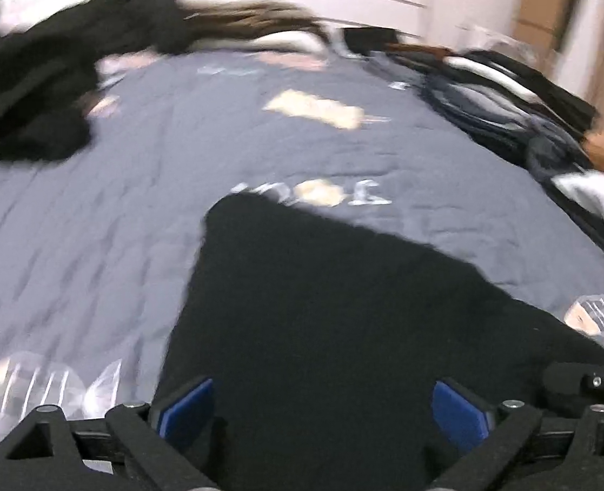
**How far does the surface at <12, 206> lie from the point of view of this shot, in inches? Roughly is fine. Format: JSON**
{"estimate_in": 15}

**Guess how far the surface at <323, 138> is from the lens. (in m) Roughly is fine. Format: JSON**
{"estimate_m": 0.68}

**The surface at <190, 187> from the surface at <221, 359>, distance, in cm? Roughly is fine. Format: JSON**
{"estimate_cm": 32}

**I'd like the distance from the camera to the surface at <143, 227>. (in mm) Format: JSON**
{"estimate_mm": 390}

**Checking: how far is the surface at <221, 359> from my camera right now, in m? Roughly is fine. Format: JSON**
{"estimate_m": 0.20}

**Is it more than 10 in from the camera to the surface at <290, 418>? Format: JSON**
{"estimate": false}

